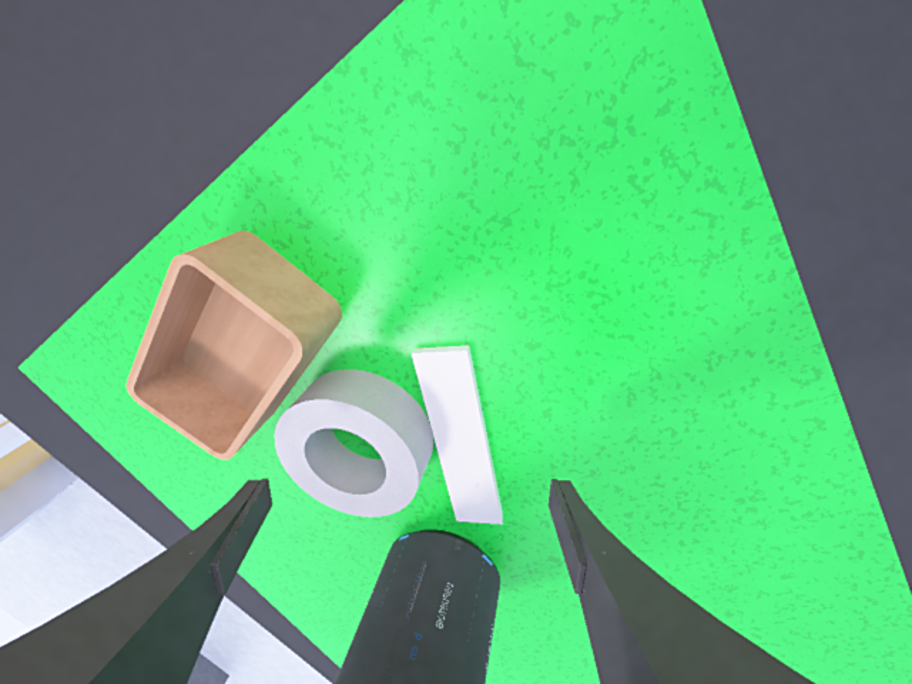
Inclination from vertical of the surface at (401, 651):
0°
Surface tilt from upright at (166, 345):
0°
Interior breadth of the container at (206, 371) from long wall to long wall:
1.5 inches
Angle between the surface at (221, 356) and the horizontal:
0°
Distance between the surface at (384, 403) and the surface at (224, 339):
2.7 inches
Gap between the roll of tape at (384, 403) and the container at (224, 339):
0.2 inches
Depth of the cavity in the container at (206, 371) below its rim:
0.9 inches
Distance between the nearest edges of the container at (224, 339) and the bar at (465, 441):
1.1 inches
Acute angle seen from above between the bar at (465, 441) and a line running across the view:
79°
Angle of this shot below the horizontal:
58°
